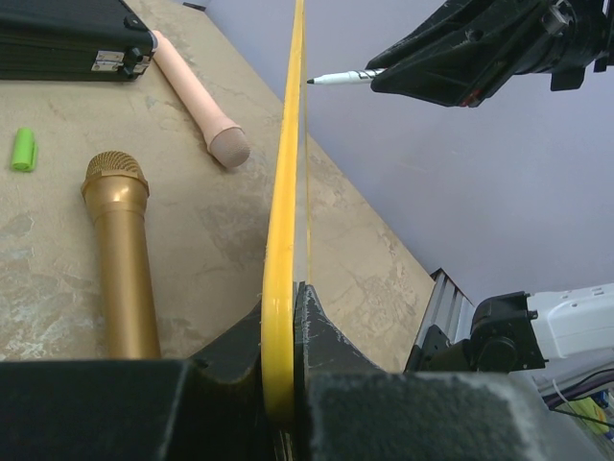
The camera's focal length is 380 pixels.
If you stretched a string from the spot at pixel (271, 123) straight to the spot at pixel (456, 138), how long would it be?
Estimated: 32.8 cm.
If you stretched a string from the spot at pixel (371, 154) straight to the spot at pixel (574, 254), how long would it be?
Estimated: 39.8 cm.
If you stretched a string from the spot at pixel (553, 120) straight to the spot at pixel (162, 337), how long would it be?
Estimated: 64.5 cm.
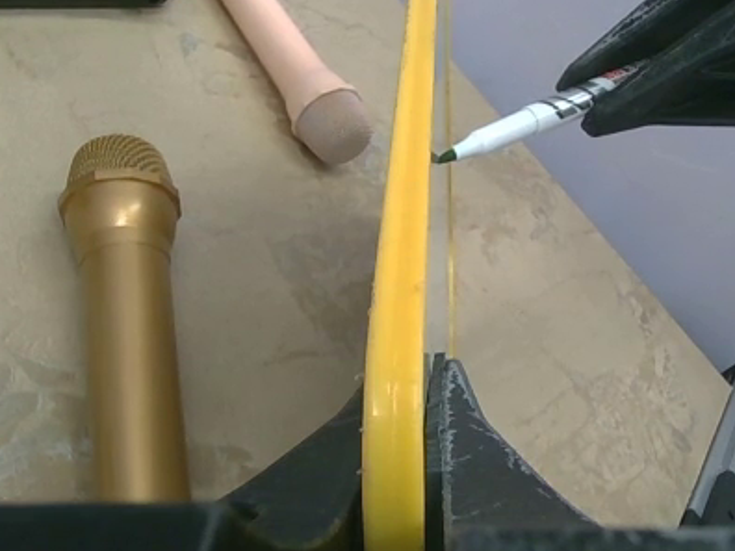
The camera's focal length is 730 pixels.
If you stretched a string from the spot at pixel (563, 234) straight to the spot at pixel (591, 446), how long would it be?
Estimated: 22.9 cm.
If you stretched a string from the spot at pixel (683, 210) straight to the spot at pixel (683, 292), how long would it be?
Estimated: 8.4 cm.
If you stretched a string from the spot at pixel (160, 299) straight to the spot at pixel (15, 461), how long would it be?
Estimated: 7.8 cm.
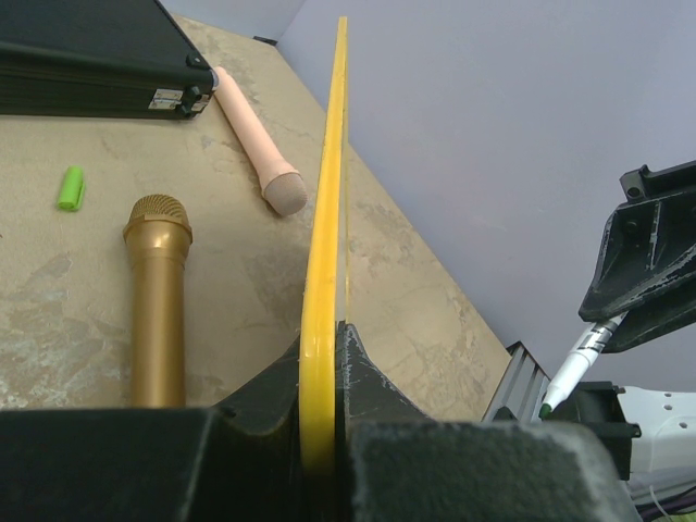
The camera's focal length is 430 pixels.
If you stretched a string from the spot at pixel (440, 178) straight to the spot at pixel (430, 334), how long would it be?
Estimated: 29.4 cm.
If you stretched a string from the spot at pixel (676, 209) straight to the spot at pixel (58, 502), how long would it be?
Estimated: 25.7 cm.
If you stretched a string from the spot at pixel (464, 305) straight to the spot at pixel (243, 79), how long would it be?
Estimated: 49.0 cm.
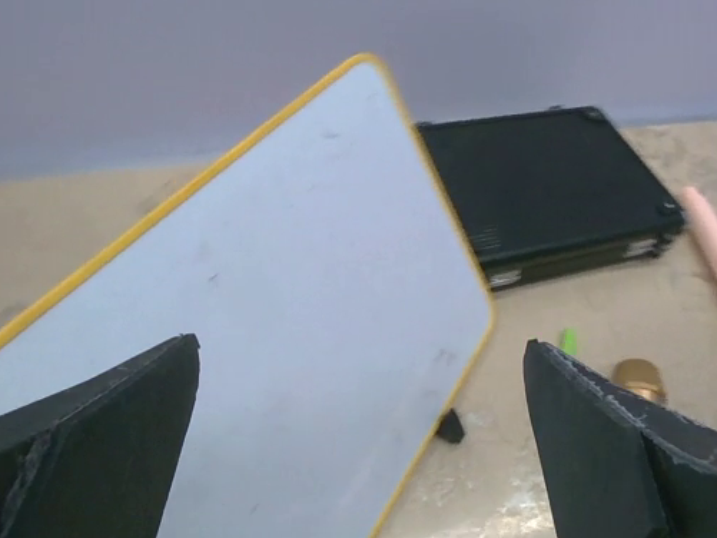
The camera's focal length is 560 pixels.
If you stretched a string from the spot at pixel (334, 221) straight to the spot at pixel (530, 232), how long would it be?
Estimated: 25.1 cm.
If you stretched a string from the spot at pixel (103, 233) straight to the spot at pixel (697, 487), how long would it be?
Estimated: 58.8 cm.
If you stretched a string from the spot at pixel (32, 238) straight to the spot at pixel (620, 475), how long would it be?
Estimated: 59.7 cm.
